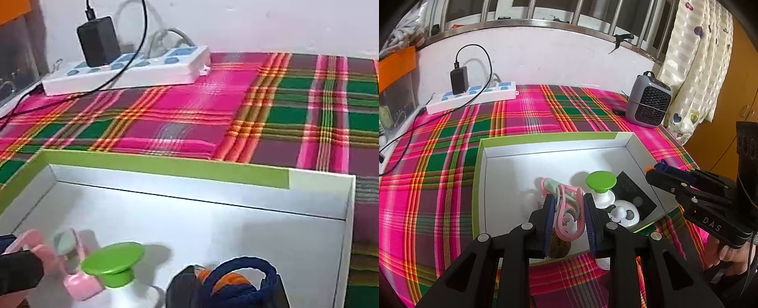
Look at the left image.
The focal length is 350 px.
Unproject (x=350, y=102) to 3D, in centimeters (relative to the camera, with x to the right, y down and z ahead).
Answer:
(16.0, -5.5, 31.8)

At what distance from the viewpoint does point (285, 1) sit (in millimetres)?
428

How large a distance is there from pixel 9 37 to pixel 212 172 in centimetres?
52.9

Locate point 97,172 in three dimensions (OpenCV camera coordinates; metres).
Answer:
(-0.071, 0.013, 0.260)

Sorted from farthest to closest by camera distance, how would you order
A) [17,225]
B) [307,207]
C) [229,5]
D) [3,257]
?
[229,5], [17,225], [307,207], [3,257]

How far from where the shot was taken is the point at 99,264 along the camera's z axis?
15.9cm

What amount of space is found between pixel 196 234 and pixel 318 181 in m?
0.081

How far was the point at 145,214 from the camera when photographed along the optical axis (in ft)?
0.765

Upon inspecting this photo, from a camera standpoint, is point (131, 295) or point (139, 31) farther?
point (139, 31)

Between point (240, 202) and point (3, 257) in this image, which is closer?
point (3, 257)

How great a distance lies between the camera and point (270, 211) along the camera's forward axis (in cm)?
21.0

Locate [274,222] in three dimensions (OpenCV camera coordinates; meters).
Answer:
(0.052, 0.041, 0.203)

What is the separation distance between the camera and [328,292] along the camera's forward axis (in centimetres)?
15.5

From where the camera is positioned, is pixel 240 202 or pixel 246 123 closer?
pixel 240 202

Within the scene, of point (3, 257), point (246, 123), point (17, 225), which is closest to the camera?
point (3, 257)

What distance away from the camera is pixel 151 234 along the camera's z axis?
8.57 inches

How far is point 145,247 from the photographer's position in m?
0.210

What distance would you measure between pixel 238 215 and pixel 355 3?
350 millimetres

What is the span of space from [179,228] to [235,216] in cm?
3.6

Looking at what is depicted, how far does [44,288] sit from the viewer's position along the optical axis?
19.6 cm

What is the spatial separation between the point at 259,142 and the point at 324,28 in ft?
0.818

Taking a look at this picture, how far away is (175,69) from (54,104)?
0.189 m

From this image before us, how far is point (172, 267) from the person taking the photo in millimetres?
192
